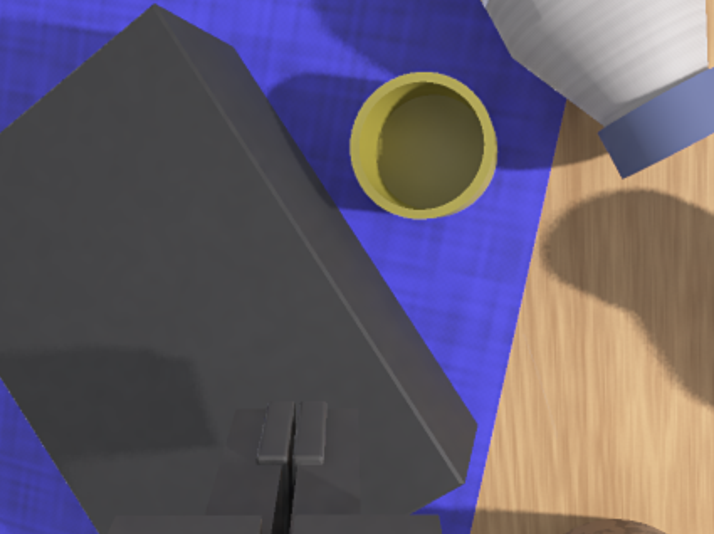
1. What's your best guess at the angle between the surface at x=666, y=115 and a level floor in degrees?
roughly 10°
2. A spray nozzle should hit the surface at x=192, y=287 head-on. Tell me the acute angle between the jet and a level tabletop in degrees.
roughly 90°
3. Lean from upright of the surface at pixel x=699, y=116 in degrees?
roughly 77°
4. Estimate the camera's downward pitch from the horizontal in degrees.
roughly 76°
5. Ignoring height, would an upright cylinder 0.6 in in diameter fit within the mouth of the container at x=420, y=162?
yes
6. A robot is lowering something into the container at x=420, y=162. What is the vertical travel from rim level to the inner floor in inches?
roughly 0.9 in
